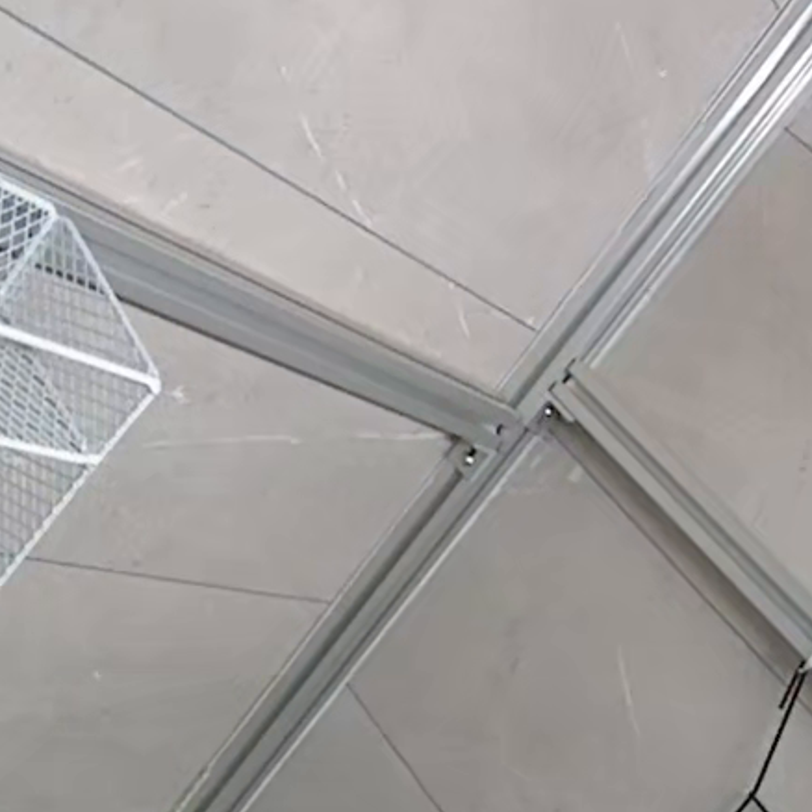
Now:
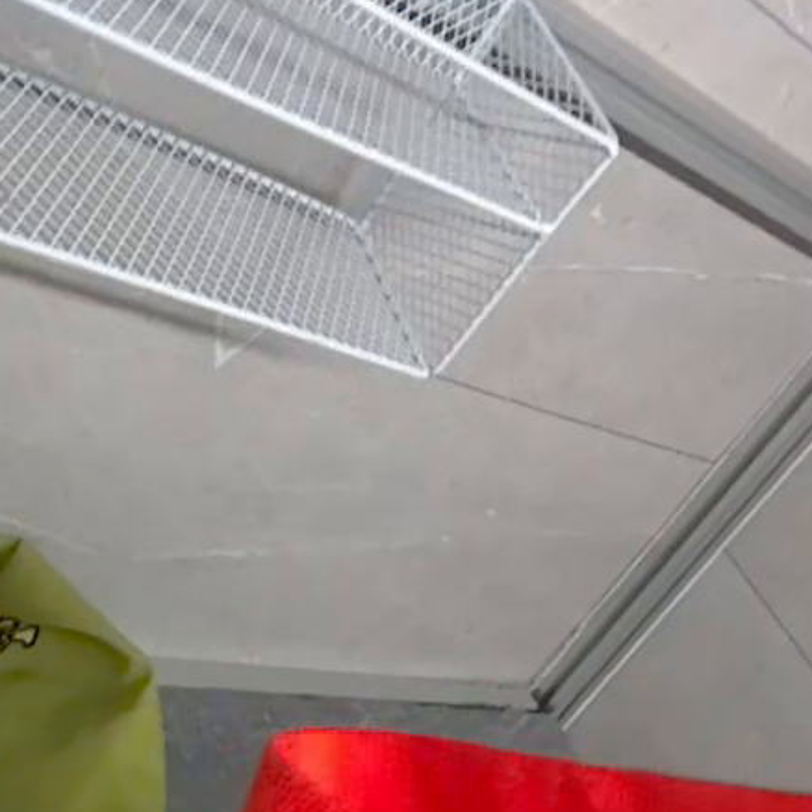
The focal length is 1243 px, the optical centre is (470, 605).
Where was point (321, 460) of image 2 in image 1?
out of view
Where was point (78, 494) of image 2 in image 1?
out of view
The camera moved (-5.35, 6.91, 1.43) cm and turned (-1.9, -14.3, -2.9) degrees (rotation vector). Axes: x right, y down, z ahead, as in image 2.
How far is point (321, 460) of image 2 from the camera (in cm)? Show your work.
Match in image 1: out of view, so can't triangulate
Depth: about 74.8 cm
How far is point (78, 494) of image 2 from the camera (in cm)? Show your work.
Match in image 1: out of view, so can't triangulate
Depth: about 67.8 cm
